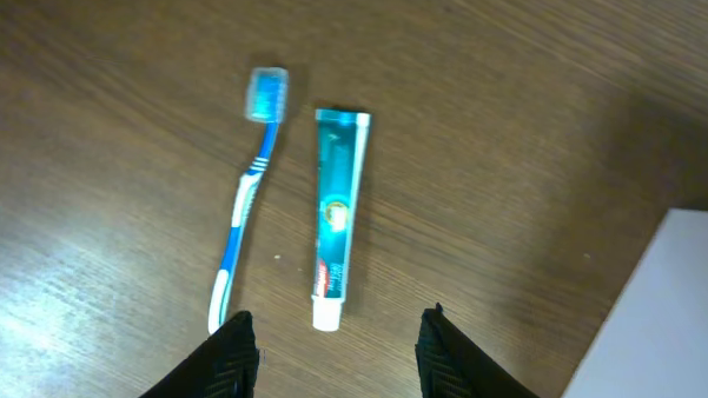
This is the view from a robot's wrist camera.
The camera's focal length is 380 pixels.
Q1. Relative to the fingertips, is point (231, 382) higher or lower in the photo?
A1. lower

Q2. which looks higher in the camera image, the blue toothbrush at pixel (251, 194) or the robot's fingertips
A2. the blue toothbrush at pixel (251, 194)

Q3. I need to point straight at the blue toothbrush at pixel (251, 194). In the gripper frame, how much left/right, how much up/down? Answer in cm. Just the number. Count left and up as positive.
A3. (+6.0, -4.3)

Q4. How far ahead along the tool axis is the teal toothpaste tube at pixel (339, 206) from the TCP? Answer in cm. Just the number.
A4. 14.9

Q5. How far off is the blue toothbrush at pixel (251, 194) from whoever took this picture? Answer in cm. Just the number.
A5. 26.3

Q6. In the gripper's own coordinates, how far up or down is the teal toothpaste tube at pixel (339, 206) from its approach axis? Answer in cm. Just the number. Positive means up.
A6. -4.4

